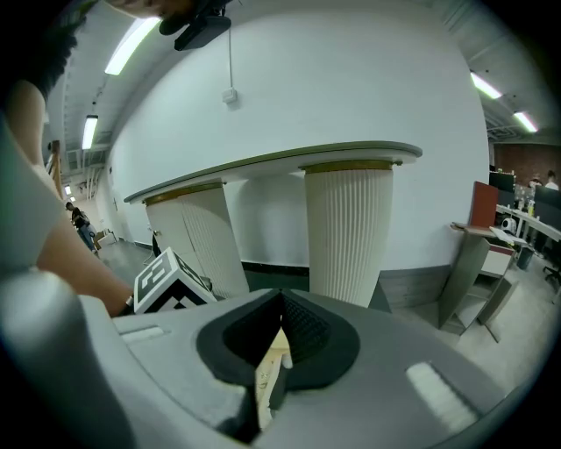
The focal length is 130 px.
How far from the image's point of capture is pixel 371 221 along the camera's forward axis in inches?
11.98

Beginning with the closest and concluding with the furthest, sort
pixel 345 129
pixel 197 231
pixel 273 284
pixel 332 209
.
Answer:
pixel 332 209 < pixel 197 231 < pixel 345 129 < pixel 273 284

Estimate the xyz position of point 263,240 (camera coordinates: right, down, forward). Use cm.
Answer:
(-13.2, 11.6, 96.5)

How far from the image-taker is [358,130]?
1.863ft

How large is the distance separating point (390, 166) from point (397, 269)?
0.903 metres

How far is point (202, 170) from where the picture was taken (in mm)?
301

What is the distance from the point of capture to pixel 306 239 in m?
0.871

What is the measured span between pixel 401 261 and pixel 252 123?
4.511 feet

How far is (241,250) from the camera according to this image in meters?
1.054

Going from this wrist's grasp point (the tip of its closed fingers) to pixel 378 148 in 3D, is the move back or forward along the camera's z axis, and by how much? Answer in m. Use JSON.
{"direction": "forward", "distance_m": 0.082}

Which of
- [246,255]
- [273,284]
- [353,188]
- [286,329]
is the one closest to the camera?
[286,329]

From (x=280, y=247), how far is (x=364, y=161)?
78.2cm

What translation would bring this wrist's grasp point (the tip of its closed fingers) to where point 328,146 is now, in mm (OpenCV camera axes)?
(95, -201, 113)

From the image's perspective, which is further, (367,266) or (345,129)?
(345,129)

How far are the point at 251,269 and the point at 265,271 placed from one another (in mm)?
127

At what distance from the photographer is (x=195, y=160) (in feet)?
2.823

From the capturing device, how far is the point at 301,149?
240 mm

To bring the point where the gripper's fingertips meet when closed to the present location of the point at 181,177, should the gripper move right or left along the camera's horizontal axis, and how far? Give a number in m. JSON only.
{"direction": "left", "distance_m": 0.275}

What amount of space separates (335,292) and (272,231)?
59.5 centimetres

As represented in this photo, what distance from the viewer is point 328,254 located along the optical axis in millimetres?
383

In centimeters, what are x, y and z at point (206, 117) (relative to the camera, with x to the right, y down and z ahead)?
(-54.1, -78.1, 72.6)

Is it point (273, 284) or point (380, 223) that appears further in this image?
point (273, 284)

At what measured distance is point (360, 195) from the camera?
28.6 cm

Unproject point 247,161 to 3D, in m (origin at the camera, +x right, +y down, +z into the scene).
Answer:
(-0.076, -0.144, 0.280)

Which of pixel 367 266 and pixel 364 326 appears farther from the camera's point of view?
pixel 367 266

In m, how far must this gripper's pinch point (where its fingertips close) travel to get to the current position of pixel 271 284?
0.900

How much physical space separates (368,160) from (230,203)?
890 mm
